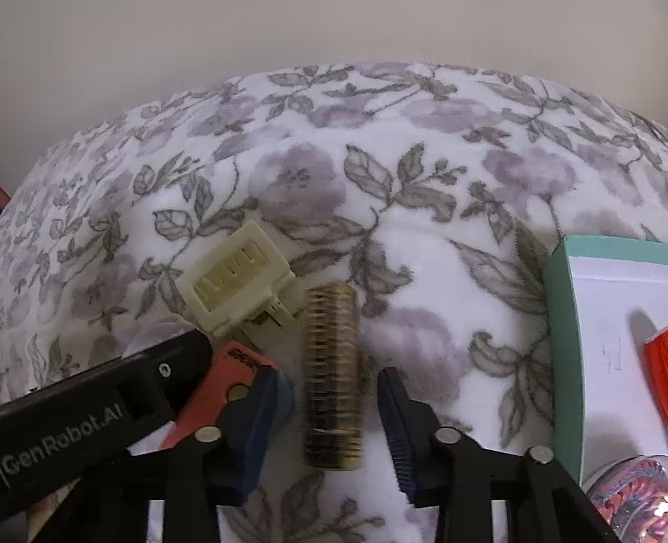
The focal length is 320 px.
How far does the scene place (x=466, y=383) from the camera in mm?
126

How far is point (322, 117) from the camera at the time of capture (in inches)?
9.44

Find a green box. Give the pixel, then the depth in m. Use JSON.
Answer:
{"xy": [575, 340], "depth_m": 0.098}

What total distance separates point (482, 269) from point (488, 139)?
10.9 centimetres

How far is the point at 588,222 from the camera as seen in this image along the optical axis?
151 millimetres

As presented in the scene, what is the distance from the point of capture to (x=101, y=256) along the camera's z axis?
0.710ft

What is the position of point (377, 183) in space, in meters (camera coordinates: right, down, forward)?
(0.027, -0.053, 0.191)

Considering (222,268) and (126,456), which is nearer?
(126,456)

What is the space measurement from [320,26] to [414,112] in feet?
0.522

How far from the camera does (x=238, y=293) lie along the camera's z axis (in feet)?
0.469

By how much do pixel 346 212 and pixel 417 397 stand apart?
10.8cm

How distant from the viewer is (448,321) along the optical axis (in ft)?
0.463

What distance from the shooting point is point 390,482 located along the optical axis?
0.111 meters

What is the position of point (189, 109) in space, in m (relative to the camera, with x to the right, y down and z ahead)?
(-0.165, -0.191, 0.312)

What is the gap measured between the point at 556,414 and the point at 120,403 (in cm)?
15.9

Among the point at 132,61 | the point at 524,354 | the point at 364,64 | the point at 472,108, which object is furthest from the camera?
the point at 132,61

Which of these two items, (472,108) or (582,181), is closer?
(582,181)

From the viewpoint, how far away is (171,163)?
10.11 inches

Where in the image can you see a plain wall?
(318, 0)
